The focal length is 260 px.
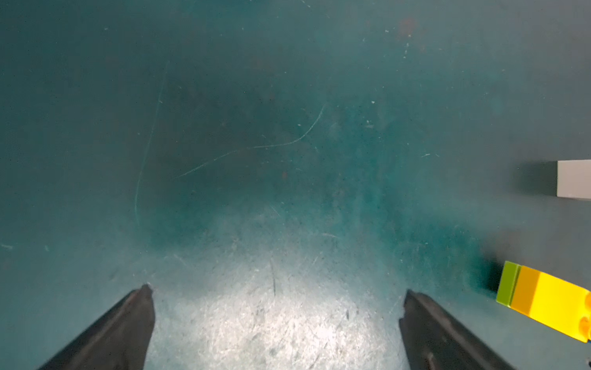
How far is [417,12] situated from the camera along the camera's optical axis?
0.21 m

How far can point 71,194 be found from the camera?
5.49 inches

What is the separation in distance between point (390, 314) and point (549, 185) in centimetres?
19.3

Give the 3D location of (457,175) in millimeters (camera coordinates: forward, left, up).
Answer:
(226, -132, 9)

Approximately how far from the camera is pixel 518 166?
24.7 centimetres

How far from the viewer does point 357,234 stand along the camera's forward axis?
0.648 ft

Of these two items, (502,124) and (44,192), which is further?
(502,124)

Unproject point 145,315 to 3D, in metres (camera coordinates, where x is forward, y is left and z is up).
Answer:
(0.091, 0.051, -0.041)

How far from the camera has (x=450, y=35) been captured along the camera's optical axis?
222mm

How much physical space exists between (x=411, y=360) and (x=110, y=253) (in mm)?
154

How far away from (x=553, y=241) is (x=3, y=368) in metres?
0.41

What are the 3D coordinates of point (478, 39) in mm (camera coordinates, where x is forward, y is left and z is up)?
(232, -159, 119)

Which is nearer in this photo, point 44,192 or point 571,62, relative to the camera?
point 44,192

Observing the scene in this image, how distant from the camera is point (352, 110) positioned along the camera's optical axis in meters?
0.19

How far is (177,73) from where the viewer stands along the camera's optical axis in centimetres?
15.4

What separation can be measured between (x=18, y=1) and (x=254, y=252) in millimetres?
188

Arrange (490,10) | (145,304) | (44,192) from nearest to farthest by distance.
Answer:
(145,304), (44,192), (490,10)

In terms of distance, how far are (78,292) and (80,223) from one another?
0.04 m

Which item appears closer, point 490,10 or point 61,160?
point 61,160

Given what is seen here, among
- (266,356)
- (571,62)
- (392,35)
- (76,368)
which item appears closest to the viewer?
(76,368)

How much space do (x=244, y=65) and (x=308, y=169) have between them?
0.257ft

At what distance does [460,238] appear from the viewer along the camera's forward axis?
22.7 centimetres

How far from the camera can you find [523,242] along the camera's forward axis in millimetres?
250
